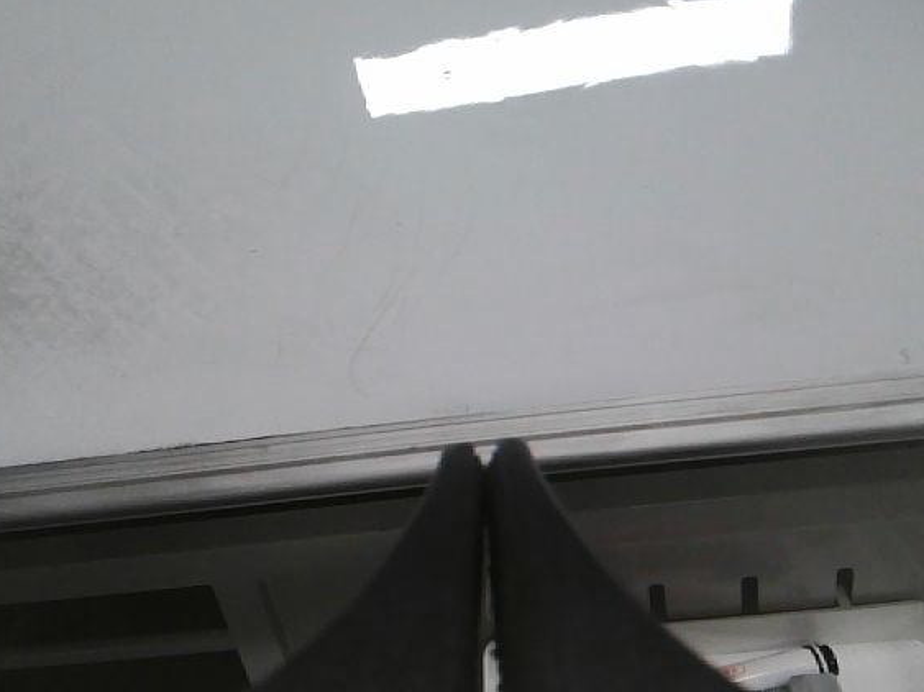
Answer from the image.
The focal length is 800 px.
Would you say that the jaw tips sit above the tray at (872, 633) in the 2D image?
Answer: Yes.
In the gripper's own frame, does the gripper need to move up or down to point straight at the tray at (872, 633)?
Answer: To aim directly at the tray at (872, 633), the end effector must shift, in its own frame, down.
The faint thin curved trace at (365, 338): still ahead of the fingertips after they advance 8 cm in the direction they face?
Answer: Yes
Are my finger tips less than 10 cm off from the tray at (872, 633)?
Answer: No
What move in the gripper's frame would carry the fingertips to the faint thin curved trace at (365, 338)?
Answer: Measured from the fingertips in the tool frame, the faint thin curved trace at (365, 338) lies 1.6 in left, 1.9 in down and 6.4 in forward.
